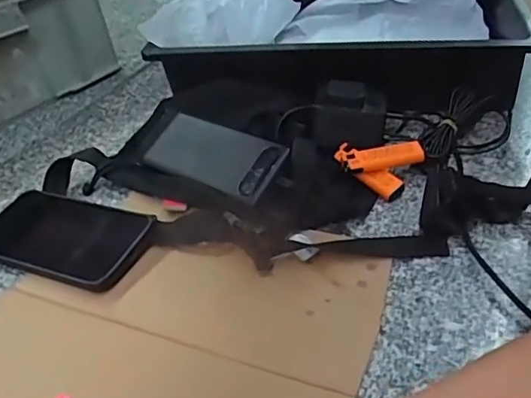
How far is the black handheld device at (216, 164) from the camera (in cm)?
55.7
